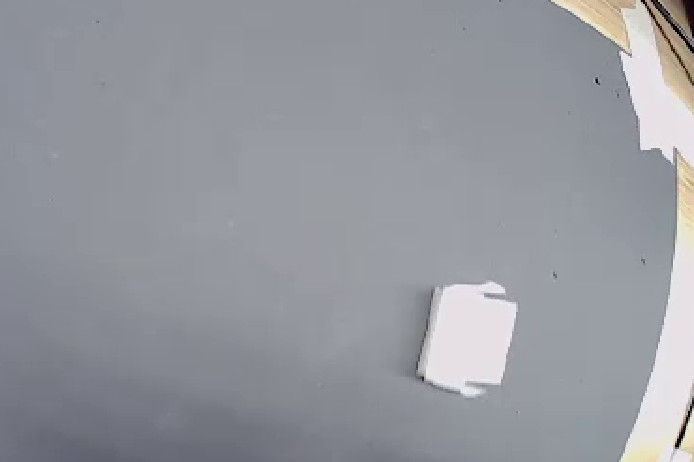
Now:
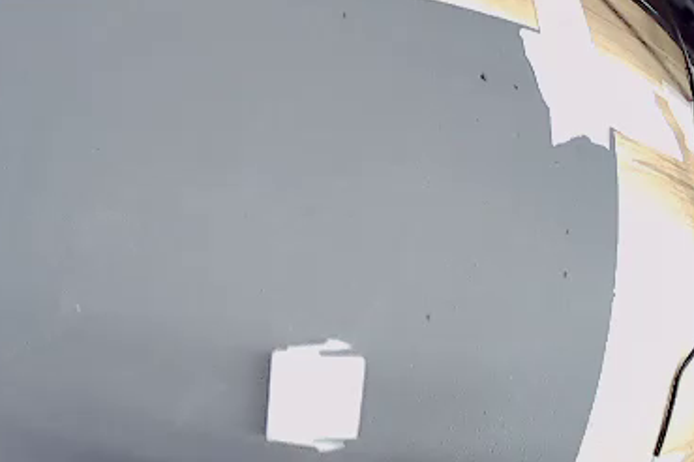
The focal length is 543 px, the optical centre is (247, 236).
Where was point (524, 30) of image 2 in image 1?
[622, 52]
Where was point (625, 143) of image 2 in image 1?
[682, 164]
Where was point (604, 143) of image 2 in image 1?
[670, 159]
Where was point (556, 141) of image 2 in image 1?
[642, 147]
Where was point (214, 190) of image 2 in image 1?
[391, 122]
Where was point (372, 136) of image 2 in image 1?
[523, 106]
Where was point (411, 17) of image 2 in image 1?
[548, 17]
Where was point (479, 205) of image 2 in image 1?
[595, 185]
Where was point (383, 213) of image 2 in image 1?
[530, 174]
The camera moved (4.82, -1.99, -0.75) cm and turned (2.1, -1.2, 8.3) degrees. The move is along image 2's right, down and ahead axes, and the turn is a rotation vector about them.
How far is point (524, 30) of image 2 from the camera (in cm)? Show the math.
In image 1: (622, 52)
Lens distortion: too large to triangulate
Depth ~ 14.7 cm
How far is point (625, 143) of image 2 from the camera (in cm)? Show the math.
In image 1: (682, 164)
Lens distortion: too large to triangulate
Depth ~ 13.7 cm
